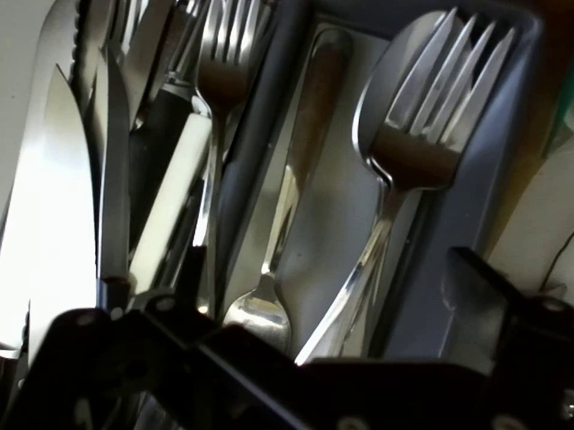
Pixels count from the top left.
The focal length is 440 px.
Operator: Tell me the width of the metal handle near x=332, y=49 in the real world. In centimetres, please.
Robot: 1.7
Operator: What's the physical length of the metal handle near x=332, y=49 in centimetres?
Robot: 13.5
Operator: please estimate depth for the fork near x=411, y=154
In centimetres, please.
Robot: 21.5
